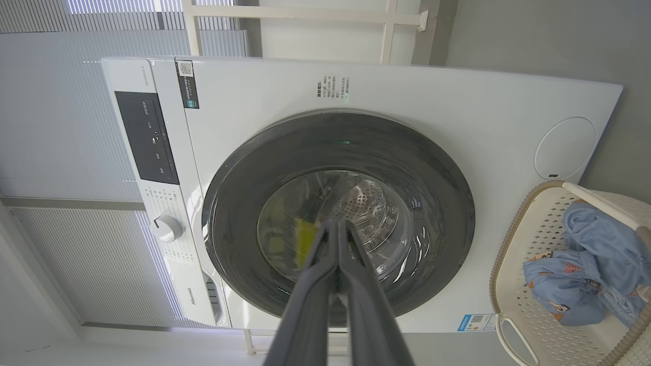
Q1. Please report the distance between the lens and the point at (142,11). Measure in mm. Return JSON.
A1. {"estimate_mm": 1059}

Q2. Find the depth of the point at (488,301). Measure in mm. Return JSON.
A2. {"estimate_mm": 555}

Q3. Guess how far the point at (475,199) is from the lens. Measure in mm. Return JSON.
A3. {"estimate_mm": 444}

